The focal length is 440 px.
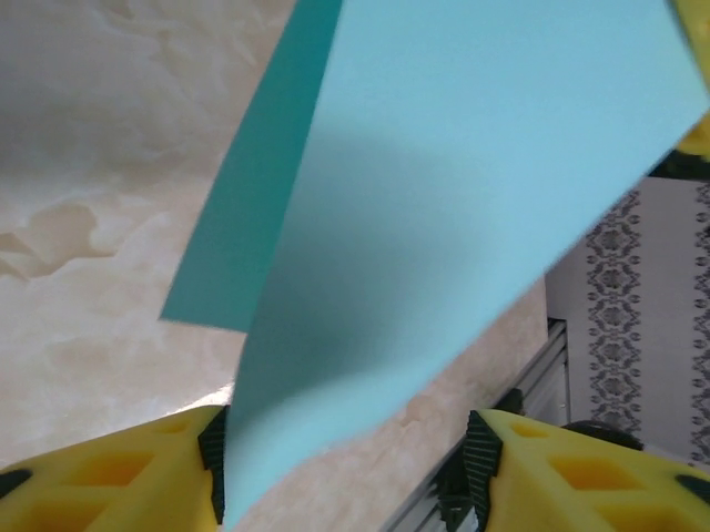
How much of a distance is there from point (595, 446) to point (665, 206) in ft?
2.13

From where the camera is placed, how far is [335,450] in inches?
12.40

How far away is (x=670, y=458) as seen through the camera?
2.168 ft

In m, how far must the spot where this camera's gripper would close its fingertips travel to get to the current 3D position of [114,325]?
0.15

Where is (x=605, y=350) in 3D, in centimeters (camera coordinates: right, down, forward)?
(40.6, 12.8, 68.2)

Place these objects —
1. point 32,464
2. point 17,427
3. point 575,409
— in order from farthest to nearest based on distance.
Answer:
1. point 575,409
2. point 17,427
3. point 32,464

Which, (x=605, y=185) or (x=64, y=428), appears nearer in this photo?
(x=605, y=185)

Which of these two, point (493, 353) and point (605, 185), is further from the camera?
point (493, 353)

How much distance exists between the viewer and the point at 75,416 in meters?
0.19

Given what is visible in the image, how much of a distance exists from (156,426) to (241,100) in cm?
21.0

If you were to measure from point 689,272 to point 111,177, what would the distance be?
691 millimetres

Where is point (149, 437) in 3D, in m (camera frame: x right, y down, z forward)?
(-0.034, 0.029, 0.075)

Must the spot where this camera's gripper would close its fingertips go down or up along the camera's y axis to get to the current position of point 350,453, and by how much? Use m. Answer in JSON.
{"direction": "down", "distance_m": 0.104}

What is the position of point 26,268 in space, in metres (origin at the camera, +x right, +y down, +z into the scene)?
(-0.130, 0.000, 0.175)

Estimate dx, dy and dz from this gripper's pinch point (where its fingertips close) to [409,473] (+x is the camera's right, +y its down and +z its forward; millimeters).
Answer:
(55, 148, 294)

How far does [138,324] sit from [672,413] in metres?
0.75

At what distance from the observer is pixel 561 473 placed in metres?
0.07

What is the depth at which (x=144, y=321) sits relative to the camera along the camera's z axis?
0.694 feet

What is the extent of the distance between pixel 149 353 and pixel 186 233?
0.06 metres

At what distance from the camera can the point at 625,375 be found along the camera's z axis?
672 millimetres

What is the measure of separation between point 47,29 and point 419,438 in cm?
38.6

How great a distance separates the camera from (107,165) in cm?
19.6

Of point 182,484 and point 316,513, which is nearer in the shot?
point 182,484

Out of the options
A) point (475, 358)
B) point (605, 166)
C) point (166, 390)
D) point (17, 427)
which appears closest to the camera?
point (605, 166)

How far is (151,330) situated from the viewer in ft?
0.70

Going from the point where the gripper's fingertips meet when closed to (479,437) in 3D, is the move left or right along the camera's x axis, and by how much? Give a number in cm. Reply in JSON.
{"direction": "right", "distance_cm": 2.7}

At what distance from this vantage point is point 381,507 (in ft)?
1.17
